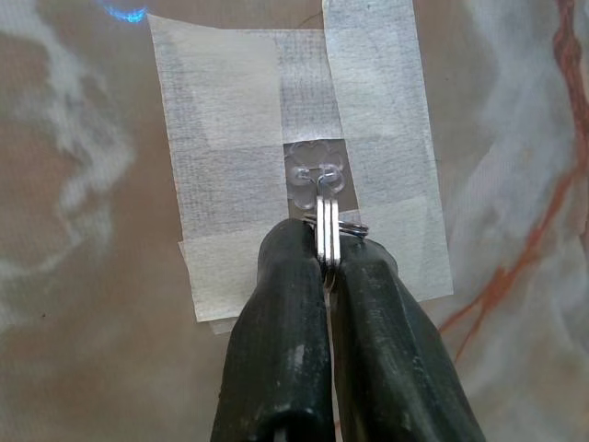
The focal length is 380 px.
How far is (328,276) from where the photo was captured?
0.086 meters

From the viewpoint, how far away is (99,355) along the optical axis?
11.7 centimetres

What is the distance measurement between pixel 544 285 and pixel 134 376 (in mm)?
175

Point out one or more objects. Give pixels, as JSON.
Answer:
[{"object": "small clear hook", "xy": [313, 176]}, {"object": "silver key ring", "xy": [329, 226]}]

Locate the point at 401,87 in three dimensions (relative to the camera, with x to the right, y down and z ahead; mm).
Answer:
(36, -45, 131)

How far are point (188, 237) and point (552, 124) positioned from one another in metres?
0.152

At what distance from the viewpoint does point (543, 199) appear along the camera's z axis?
160 mm

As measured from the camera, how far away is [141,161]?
0.363ft

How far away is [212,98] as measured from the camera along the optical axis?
11.3 centimetres

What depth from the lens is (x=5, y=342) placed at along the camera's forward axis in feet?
0.355

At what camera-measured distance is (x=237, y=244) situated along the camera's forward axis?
0.123 metres

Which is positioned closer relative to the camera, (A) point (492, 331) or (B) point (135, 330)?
(B) point (135, 330)

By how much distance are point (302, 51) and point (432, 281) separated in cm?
10.0

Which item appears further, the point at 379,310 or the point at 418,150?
the point at 418,150

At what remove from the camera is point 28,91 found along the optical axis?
0.100m

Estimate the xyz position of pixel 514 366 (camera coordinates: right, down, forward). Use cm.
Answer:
(10.2, 7.1, 17.3)

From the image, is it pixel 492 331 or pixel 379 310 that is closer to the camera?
pixel 379 310

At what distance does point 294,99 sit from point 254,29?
0.024 metres
